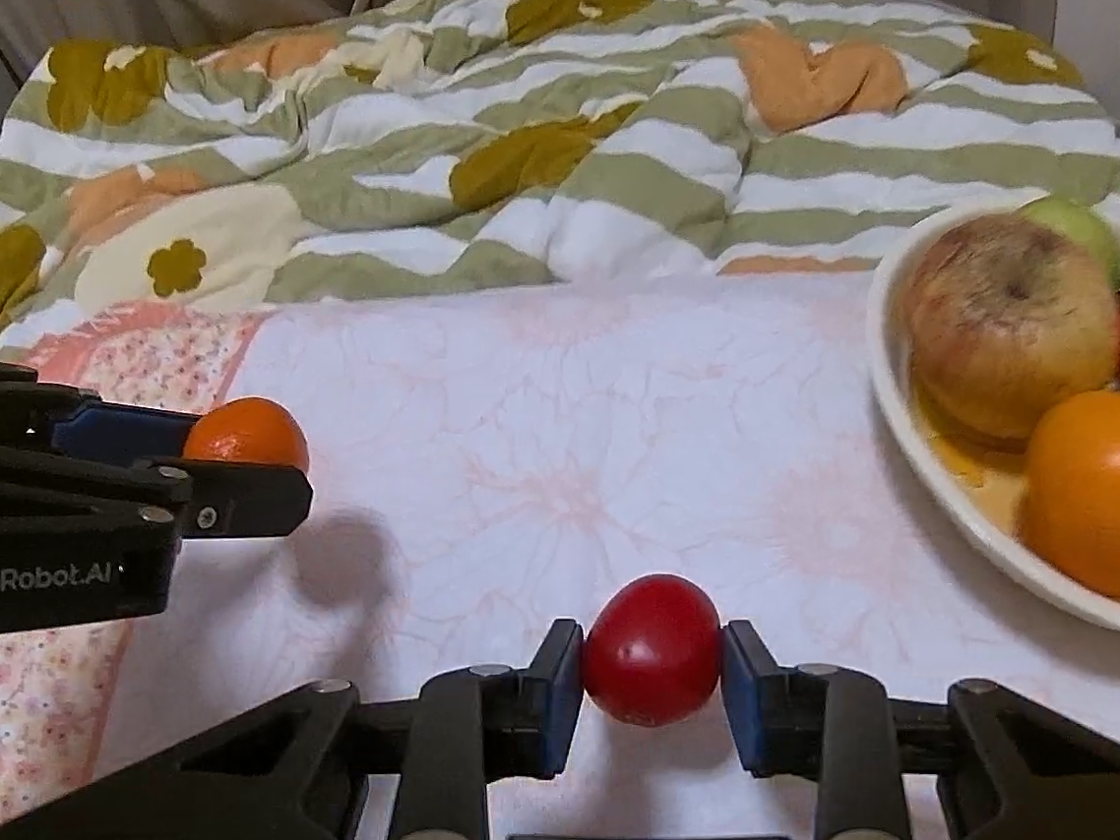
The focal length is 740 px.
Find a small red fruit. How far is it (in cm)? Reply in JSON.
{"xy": [653, 650], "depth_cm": 13.2}
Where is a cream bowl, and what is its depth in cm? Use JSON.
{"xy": [932, 469], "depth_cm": 19.4}
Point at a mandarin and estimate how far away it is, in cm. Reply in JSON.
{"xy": [247, 435], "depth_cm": 17.0}
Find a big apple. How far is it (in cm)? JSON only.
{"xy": [1012, 326], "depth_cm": 19.2}
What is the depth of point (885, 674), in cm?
19.5
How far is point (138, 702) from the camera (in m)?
0.197
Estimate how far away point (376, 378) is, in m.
0.276
